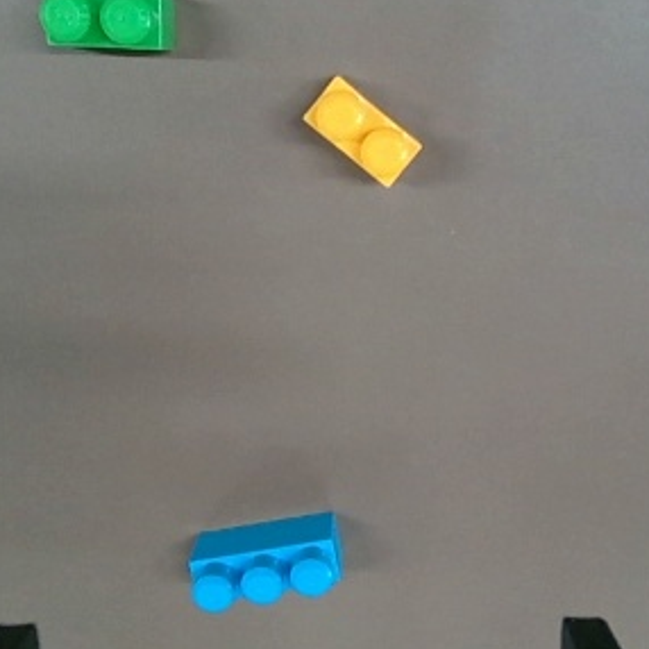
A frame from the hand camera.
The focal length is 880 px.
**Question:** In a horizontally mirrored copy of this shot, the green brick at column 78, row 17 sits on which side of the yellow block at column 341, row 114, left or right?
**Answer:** right

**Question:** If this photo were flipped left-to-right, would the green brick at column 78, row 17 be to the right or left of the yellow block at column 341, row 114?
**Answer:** right

